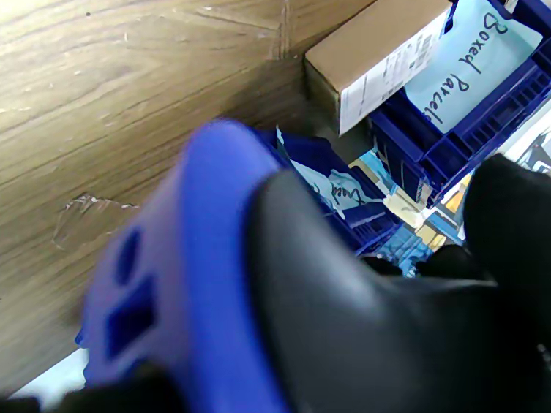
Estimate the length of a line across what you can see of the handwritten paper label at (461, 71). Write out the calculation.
True span ≈ 12.9 cm
Endpoints: (427, 119), (501, 16)
Span in the image = sqrt((501 - 427)^2 + (119 - 16)^2) = 127 px
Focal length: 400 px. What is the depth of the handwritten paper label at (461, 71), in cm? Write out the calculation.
Distance from the camera = focal length * true span / span in the image = 400 * 12.9 / 127 = 40.6 cm
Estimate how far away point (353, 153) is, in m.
0.614
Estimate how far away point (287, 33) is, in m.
0.282
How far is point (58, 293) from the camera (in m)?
0.332
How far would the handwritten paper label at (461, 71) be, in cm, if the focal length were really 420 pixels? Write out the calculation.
Distance from the camera = focal length * true span / span in the image = 420 * 12.9 / 127 = 42.7 cm
